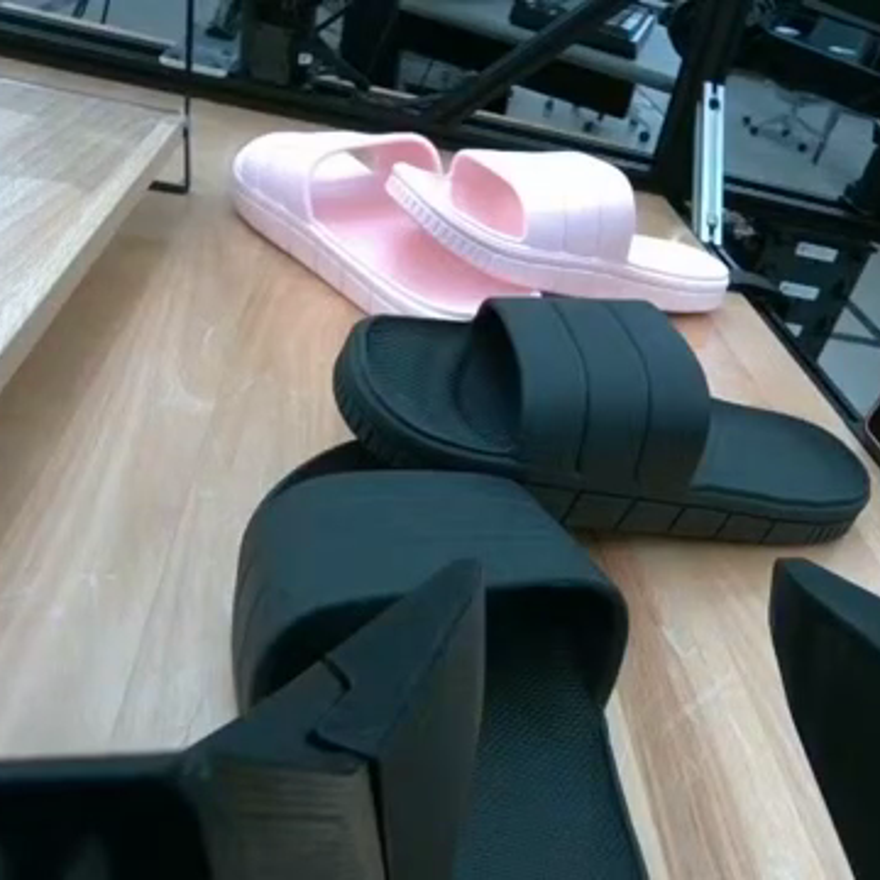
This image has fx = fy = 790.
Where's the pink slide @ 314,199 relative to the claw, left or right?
For the pink slide @ 314,199, it's left.
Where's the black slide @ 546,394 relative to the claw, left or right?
For the black slide @ 546,394, it's left.
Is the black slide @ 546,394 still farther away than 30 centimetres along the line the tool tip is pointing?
Nope.
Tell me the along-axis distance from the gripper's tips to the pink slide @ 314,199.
Still 35.6 centimetres.
